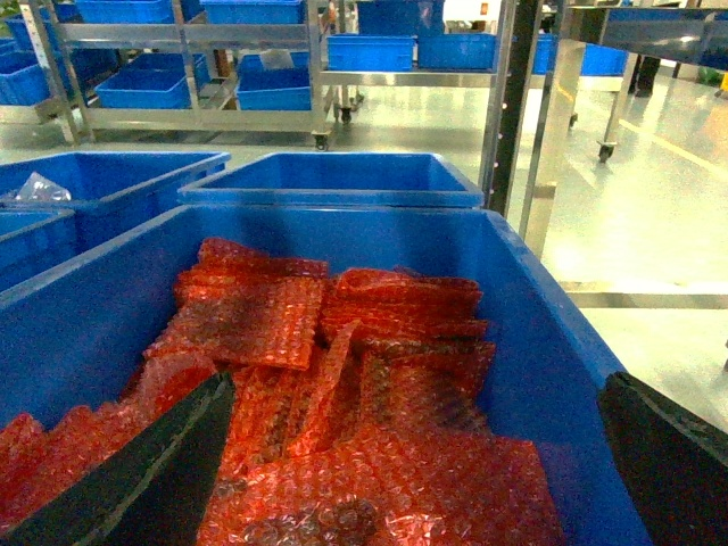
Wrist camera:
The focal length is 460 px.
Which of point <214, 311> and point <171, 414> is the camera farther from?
point <214, 311>

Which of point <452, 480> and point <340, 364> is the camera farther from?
point <340, 364>

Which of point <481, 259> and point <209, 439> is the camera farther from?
point <481, 259>

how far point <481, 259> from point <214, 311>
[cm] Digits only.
26.7

